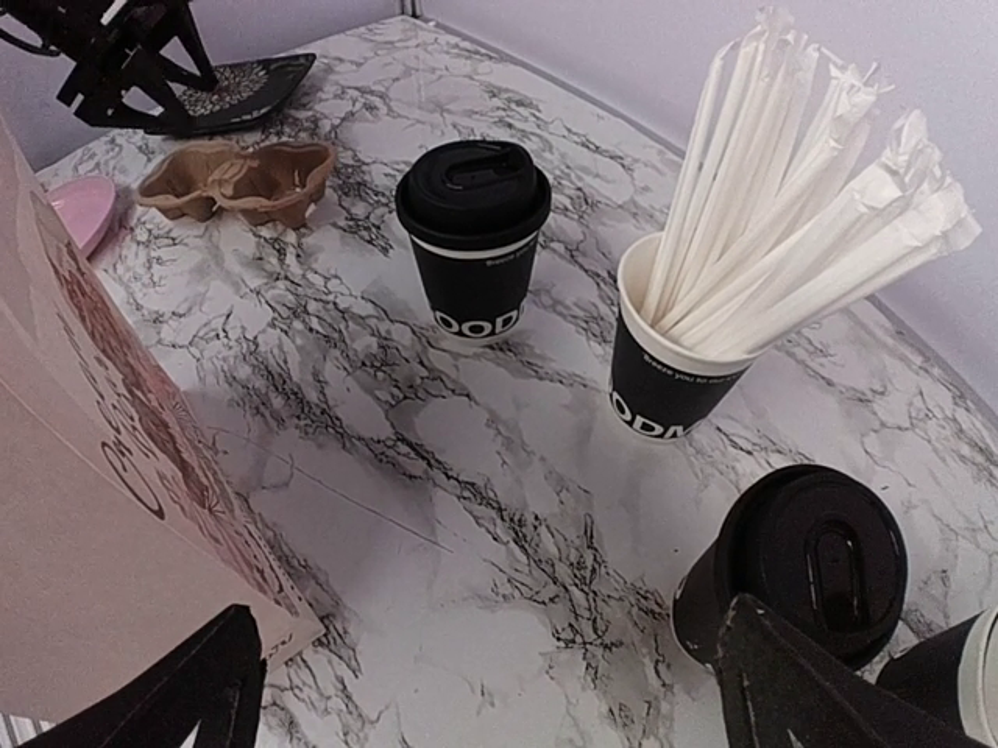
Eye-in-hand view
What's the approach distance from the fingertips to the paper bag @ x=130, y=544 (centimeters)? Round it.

2

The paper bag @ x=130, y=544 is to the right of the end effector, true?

no

